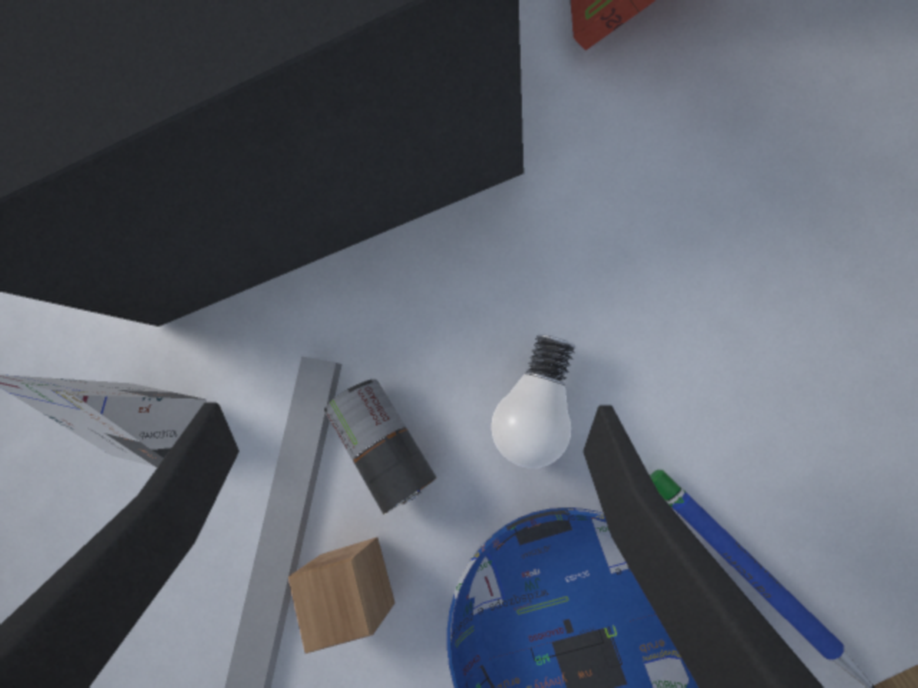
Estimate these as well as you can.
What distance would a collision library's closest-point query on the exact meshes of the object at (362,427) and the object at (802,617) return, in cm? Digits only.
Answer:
8
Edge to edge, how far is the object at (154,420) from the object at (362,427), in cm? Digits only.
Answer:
7
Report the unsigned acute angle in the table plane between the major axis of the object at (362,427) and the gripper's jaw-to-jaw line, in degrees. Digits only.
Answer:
56
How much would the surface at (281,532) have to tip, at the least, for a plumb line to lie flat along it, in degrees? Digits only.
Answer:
90
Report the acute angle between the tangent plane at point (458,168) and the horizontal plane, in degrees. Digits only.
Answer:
90
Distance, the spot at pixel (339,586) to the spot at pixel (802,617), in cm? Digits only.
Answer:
17
